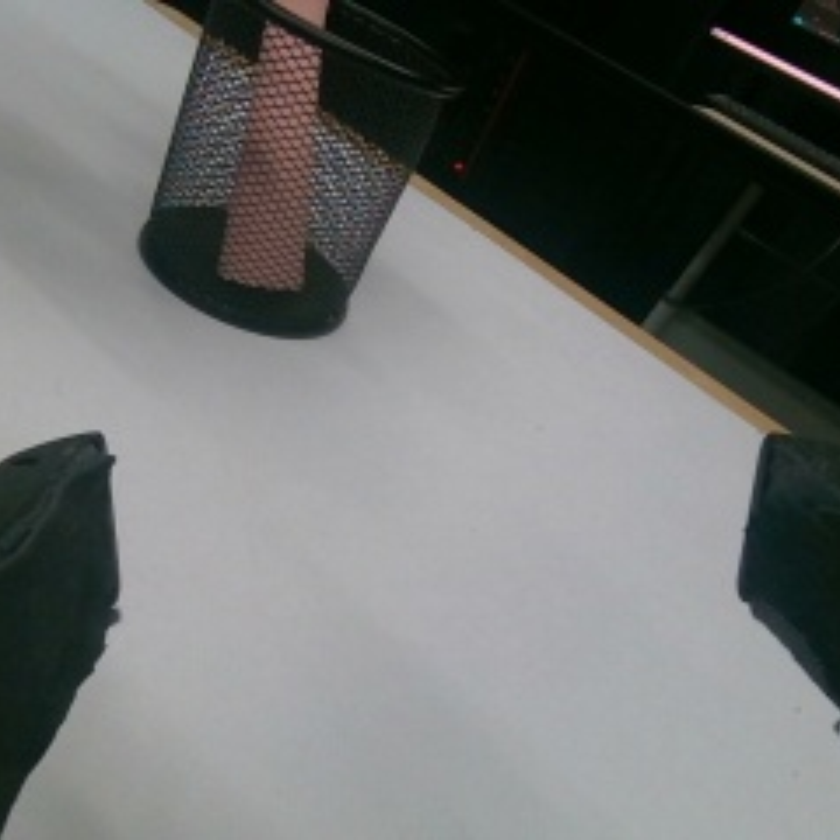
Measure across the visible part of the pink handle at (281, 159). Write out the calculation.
Physical size ≈ 2.2 cm
Opposite edges: (244, 153), (313, 165)
Apparent size = √((313 − 244)² + (165 − 153)²) = 70 px
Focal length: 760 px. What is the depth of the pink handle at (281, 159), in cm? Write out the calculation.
Distance from the camera = focal length × physical size ÷ apparent size = 760 × 2.2 ÷ 70 = 23.9 cm
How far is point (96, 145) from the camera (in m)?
0.331
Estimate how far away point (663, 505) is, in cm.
29.4
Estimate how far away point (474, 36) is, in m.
1.706
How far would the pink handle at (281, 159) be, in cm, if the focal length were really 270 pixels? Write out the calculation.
Distance from the camera = focal length × physical size ÷ apparent size = 270 × 2.2 ÷ 70 = 8.5 cm
